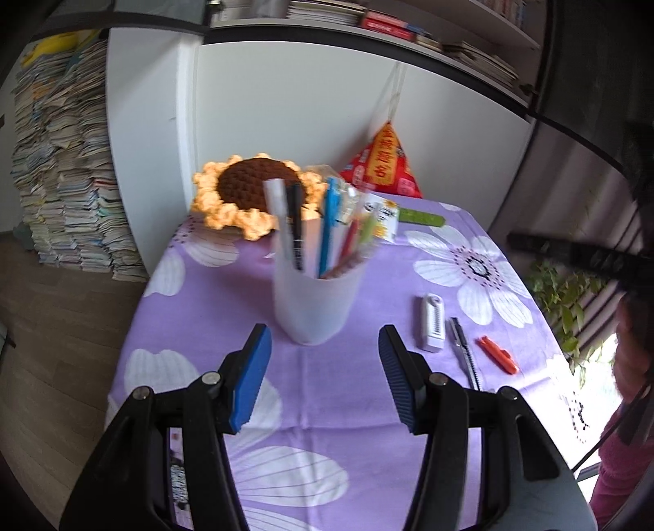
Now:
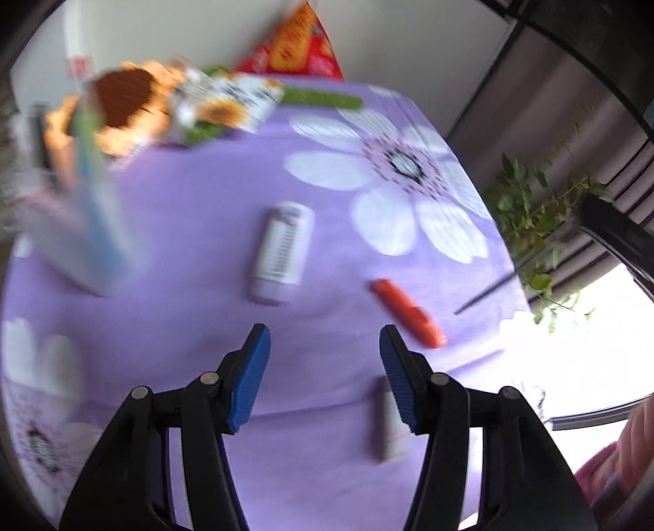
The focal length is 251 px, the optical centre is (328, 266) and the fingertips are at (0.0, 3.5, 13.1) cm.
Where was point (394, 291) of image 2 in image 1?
[488, 344]
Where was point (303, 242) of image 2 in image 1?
[442, 316]
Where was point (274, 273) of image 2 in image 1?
[435, 333]
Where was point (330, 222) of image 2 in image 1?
[448, 306]
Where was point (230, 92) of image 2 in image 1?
[366, 208]
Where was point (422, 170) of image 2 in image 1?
[488, 270]
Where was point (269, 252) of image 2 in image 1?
[430, 321]
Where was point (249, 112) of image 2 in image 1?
[386, 228]
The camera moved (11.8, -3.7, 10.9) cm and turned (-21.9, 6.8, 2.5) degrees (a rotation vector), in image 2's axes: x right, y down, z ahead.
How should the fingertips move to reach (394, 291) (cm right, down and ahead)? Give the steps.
Match in image 1: (488, 344)
Lens distortion: too large to triangulate
Estimated depth ≈ 17.4 cm
Right of the camera = (x - centre x) · depth / focal length = (394 - 328) · 17.4 / 251 = 4.6 cm
Down from the camera = (y - centre y) · depth / focal length = (291 - 266) · 17.4 / 251 = 1.7 cm
From the fingertips = (right, down, depth) - fingertips = (4.6, 1.7, 17.4) - (0.0, 3.5, 13.1) = (4.6, -1.8, 4.3) cm
Would closing now pinch that exact spot? no
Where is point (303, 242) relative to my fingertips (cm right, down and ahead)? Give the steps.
Match in image 1: (442, 316)
Lens distortion: too large to triangulate
Estimated depth ≈ 17.1 cm
Right of the camera = (x - centre x) · depth / focal length = (303 - 328) · 17.1 / 251 = -1.7 cm
Down from the camera = (y - centre y) · depth / focal length = (242 - 266) · 17.1 / 251 = -1.6 cm
From the fingertips = (right, down, depth) - fingertips = (-1.7, -1.6, 17.1) - (0.0, 3.5, 13.1) = (-1.7, -5.1, 4.0) cm
Would closing now pinch that exact spot? no
